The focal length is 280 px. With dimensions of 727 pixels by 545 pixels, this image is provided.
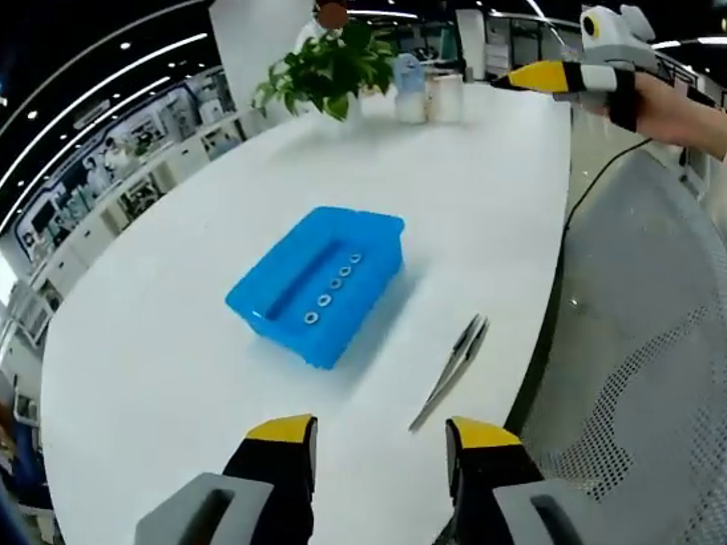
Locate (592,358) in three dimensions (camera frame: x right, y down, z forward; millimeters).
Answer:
(198, 74, 176)

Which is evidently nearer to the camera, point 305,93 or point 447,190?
point 447,190

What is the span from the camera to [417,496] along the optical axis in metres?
0.146

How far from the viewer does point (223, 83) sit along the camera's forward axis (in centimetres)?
373.7

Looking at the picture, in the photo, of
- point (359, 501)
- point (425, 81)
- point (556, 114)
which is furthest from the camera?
point (556, 114)

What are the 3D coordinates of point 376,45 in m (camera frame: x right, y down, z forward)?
(0.020, -0.594, 0.557)

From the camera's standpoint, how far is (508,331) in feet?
0.737

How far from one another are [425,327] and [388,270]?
7.2 cm

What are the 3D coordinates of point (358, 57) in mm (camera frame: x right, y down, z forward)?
(-24, -521, 534)

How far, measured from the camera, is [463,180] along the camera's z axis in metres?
0.429

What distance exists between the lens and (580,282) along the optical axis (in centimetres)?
23.5

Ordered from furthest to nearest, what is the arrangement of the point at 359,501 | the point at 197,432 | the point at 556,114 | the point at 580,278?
the point at 556,114, the point at 580,278, the point at 197,432, the point at 359,501

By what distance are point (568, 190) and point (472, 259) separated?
25.9 cm

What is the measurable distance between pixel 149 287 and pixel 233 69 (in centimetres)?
325.5

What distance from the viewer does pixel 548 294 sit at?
0.240 metres

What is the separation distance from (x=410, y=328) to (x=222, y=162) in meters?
0.966

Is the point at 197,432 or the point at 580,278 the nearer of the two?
the point at 197,432

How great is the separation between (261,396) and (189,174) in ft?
8.620

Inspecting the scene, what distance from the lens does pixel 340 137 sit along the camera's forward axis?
729 mm

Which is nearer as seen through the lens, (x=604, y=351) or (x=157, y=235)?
(x=604, y=351)

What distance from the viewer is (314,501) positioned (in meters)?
0.154

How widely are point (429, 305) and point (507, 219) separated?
17.7 centimetres

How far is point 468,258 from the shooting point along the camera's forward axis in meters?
0.299
